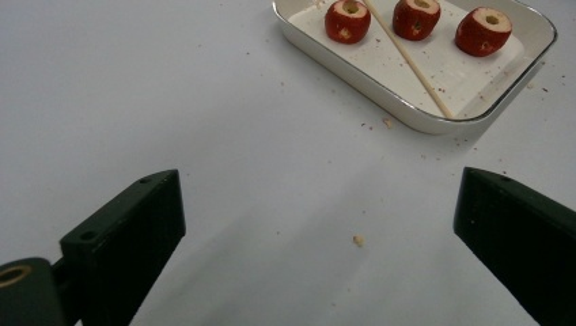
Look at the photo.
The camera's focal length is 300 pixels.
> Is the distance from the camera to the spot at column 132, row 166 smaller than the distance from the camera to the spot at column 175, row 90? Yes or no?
Yes.
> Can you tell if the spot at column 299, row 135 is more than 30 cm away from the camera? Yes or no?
No.
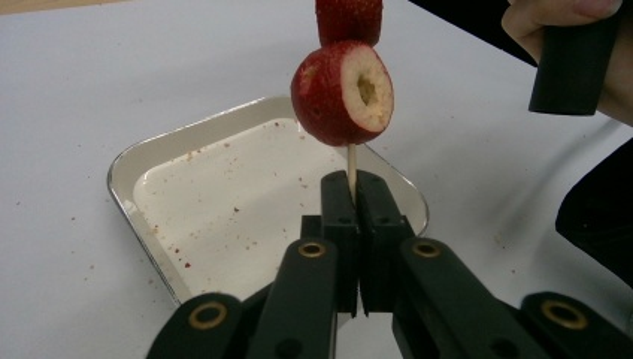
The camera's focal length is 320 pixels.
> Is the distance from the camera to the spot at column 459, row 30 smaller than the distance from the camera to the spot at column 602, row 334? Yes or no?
No.
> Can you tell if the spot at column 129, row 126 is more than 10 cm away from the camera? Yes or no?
Yes.
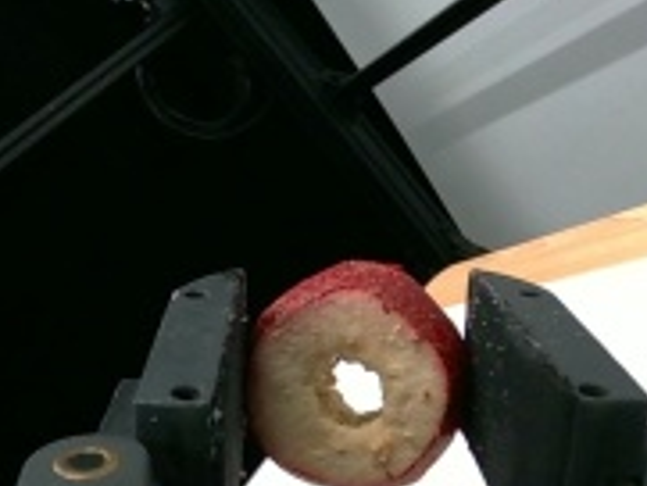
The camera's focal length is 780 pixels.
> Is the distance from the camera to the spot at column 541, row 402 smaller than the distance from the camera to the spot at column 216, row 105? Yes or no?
Yes.
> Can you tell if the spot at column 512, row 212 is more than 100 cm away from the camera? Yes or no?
Yes.
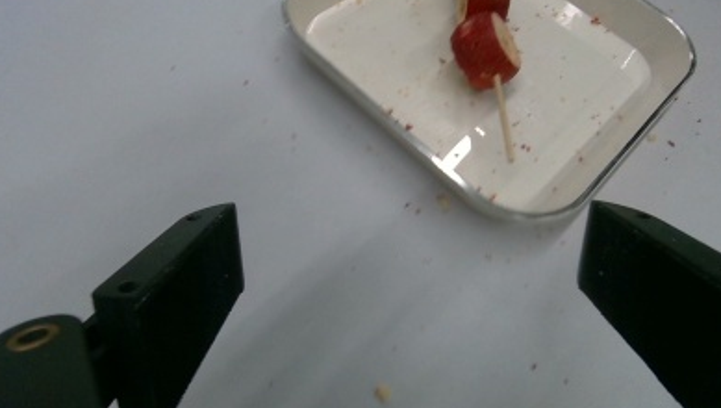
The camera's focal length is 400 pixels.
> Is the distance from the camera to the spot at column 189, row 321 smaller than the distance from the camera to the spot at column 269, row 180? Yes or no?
Yes.
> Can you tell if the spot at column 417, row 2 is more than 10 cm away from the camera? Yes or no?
Yes.
